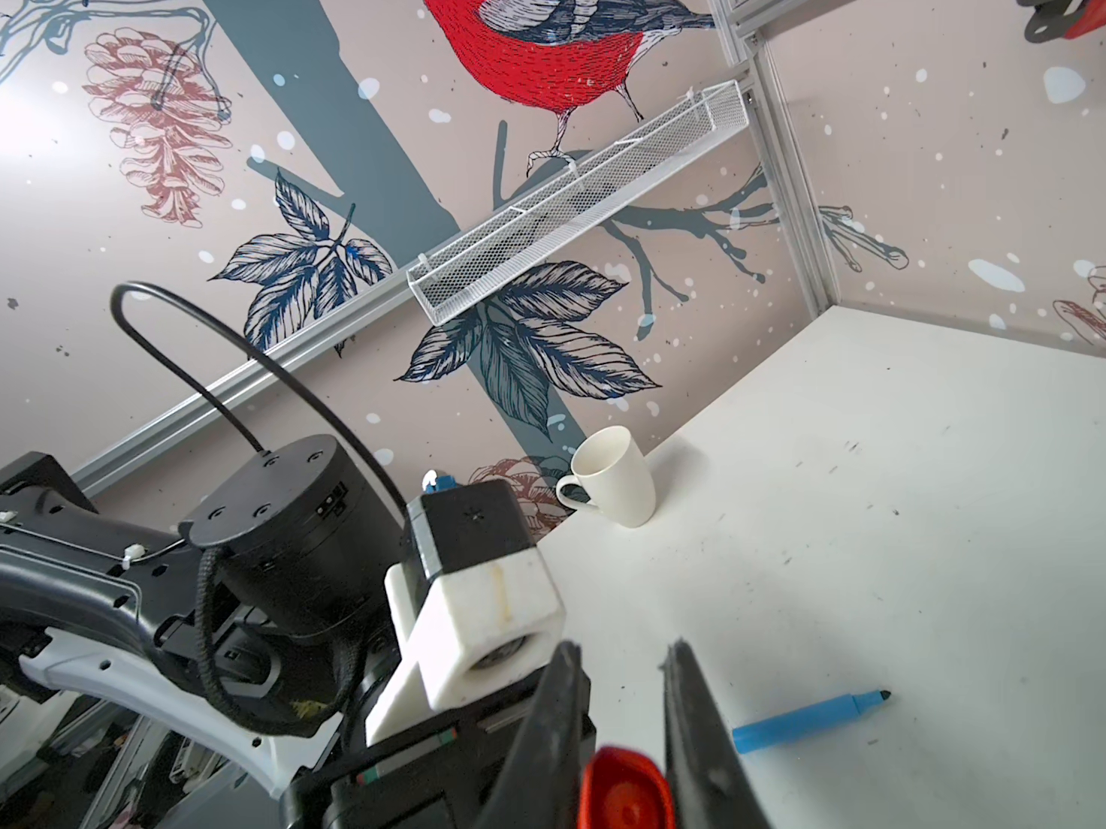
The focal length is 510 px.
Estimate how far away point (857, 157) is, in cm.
67.7
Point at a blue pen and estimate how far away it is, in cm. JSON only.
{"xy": [832, 712], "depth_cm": 37.1}
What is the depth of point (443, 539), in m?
0.132
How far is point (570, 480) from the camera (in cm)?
62.0
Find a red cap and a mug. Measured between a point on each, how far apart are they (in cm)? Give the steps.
Red cap: at (627, 806), depth: about 6.5 cm
Mug: at (607, 465), depth: about 63.4 cm
Gap across the image: about 5.1 cm
Depth gap = 63.4 - 6.5 = 56.9 cm
Distance = sqrt(gap across the image^2 + depth gap^2) = sqrt(5.1^2 + 56.9^2) = 57.1 cm
